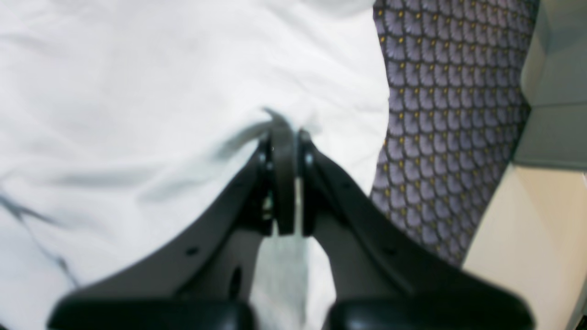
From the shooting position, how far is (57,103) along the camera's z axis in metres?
0.152

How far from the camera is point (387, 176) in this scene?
0.944ft

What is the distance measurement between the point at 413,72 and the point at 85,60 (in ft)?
1.005

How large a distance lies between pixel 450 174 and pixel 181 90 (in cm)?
33.7

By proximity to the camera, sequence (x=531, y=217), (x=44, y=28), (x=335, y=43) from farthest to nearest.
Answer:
(x=531, y=217) > (x=335, y=43) > (x=44, y=28)

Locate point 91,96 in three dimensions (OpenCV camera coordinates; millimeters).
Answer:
(-130, -45, 160)

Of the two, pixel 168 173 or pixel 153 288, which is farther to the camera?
pixel 168 173

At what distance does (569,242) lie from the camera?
1.854 ft

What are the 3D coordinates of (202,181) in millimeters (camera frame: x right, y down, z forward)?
(-71, 12, 196)

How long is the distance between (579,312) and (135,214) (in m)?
1.052

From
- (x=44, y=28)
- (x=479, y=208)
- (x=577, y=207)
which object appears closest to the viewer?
(x=44, y=28)

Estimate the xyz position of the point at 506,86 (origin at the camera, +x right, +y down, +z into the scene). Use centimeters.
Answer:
(32.6, -12.1, 38.3)

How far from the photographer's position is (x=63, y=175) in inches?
6.17

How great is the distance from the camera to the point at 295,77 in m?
0.222

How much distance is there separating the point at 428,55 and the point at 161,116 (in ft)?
0.989

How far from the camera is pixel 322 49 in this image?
0.761ft

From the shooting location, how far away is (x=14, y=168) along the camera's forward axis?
0.146m

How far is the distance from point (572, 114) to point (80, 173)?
23.31 inches

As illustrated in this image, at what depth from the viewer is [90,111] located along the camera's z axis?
0.161 m

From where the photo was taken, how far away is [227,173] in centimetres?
20.0

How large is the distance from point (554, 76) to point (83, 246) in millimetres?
644

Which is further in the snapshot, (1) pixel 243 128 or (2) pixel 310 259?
(2) pixel 310 259

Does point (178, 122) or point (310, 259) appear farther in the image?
point (310, 259)
